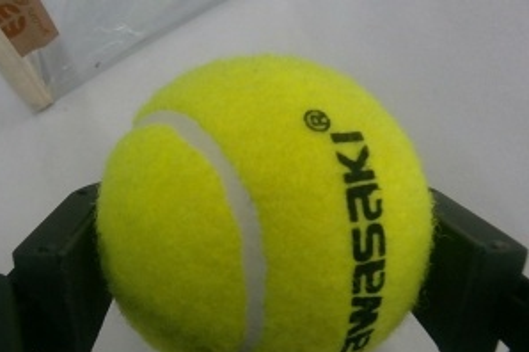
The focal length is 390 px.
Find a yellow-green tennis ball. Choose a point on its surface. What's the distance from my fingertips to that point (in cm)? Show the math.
Where the fingertips would meet: at (253, 242), depth ≈ 11.2 cm
Yellow-green tennis ball: at (263, 224), depth ≈ 6.0 cm
Ahead = object depth − fingertip depth = 6.0 − 11.2 = -5.2 cm
Right of the fingertips ≈ -0.3 cm
Down from the fingertips ≈ -0.7 cm
Distance = √(ahead² + right² + down²) = √((-5.2)² + (-0.3)² + (-0.7)²) = 5.3 cm
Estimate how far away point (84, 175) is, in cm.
16.5
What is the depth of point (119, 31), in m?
0.17
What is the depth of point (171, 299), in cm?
6.7
